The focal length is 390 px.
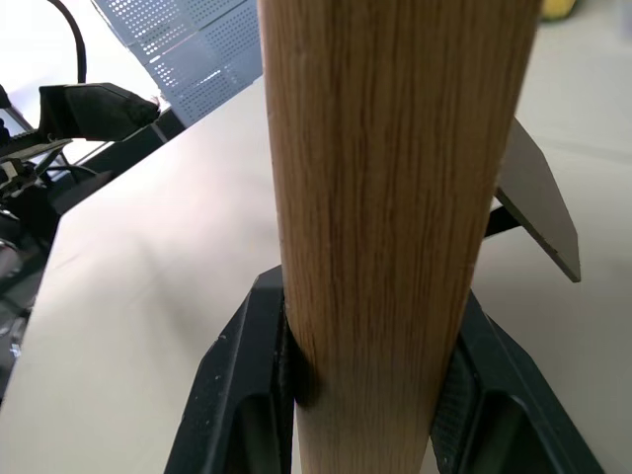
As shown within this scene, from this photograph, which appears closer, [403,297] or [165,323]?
[403,297]

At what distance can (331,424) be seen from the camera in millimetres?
73

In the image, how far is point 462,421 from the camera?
6.1 centimetres

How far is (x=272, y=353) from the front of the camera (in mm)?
60

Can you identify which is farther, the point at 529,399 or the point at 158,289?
the point at 158,289

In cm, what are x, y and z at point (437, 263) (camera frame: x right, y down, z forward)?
(1.8, 0.4, 5.5)

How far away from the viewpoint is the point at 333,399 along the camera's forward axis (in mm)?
68

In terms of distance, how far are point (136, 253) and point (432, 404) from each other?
0.40 m

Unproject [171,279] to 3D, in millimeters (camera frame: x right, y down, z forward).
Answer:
(-121, 38, 336)

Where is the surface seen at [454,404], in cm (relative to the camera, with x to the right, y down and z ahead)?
(2.4, 2.8, 6.4)

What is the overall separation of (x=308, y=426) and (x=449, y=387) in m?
0.03

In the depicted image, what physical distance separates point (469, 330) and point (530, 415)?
15mm

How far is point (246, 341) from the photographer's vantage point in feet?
0.20

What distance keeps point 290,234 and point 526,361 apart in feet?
0.14

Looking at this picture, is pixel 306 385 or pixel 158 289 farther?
pixel 158 289

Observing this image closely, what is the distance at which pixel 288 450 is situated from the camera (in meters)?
0.07

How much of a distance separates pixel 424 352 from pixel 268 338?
25 mm

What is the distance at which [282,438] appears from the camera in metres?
0.06

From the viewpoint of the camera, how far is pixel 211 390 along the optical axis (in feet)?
0.19

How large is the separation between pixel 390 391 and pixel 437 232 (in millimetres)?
30

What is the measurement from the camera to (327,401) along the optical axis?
0.225 ft
